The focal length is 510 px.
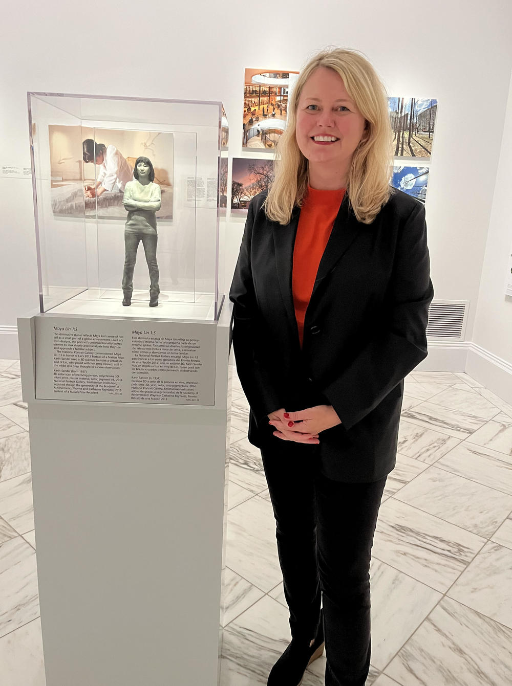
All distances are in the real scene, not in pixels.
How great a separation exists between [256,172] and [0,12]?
2689 mm

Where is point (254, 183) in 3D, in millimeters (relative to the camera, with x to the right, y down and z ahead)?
(-18, -1606, 5109)

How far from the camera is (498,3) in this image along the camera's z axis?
15.8 ft

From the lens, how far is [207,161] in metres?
1.41

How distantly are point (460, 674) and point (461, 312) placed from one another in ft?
13.8

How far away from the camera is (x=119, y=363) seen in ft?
4.57

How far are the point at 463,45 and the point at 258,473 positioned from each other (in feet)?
14.7

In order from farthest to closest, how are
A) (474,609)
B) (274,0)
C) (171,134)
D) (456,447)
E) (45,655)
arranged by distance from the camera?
1. (274,0)
2. (456,447)
3. (474,609)
4. (45,655)
5. (171,134)

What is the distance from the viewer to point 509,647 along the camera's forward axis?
2.03 m

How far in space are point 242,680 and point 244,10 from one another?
513 cm

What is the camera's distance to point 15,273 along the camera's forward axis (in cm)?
520

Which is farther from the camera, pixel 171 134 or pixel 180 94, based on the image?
pixel 180 94

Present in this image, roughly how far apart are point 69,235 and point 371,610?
6.39 ft

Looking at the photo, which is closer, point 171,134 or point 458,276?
point 171,134

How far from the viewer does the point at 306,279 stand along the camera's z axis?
4.61 ft

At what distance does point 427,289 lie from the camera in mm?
1340

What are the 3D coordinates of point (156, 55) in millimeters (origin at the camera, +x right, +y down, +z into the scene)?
(-915, -2658, 4695)

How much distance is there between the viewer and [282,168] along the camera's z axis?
1474 millimetres

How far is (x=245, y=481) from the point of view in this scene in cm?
323

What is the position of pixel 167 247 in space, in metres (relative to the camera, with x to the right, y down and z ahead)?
(-0.25, -0.27, 1.45)

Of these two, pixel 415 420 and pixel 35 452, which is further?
pixel 415 420

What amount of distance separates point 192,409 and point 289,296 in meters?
0.41

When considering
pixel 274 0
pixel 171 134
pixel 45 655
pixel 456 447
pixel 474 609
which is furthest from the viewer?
pixel 274 0
